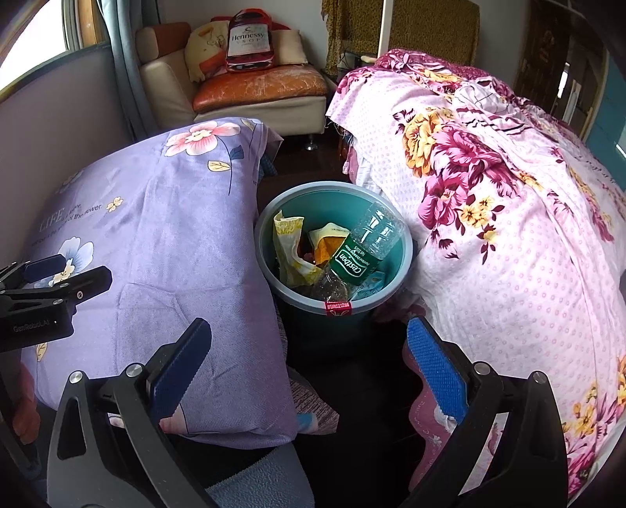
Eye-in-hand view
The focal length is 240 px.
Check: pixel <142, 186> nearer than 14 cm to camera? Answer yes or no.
No
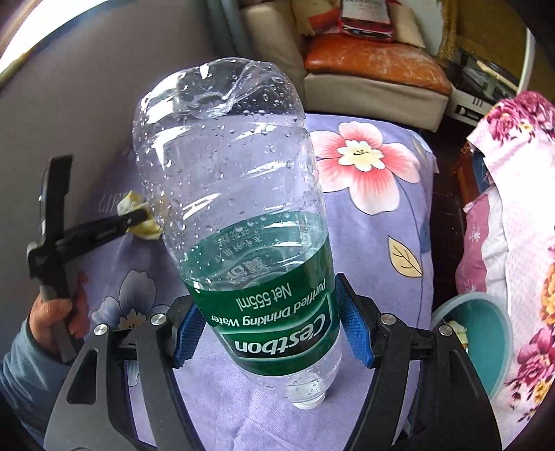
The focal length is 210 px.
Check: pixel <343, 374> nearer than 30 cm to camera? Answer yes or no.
Yes
